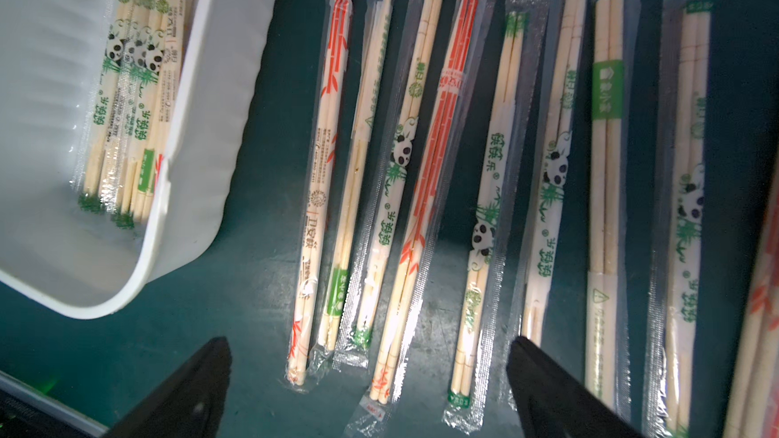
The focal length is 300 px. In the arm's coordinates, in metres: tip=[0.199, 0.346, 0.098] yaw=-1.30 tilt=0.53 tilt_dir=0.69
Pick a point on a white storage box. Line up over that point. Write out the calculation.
White storage box: pixel (25, 36)
Going straight down, the gripper lands at: (396, 286)
Error right in the picture ≈ -0.257 m
Error up in the picture ≈ 0.150 m
Picture right, in the arm's axes = (cos(yaw), sin(yaw)) = (cos(-1.30), sin(-1.30)) = (0.267, -0.964)
Picture up, in the arm's axes = (-sin(yaw), cos(yaw)) = (0.964, 0.267)
Move = error right × picture right + error up × picture up = -0.257 × (0.267, -0.964) + 0.150 × (0.964, 0.267) = (0.076, 0.288) m
New position = tip + move = (0.199, 0.346) + (0.076, 0.288) = (0.275, 0.634) m
Distance to move = √(0.076² + 0.288²) = 0.298 m
Lined up already (within 0.02 m)? 0.298 ≥ 0.02, so no
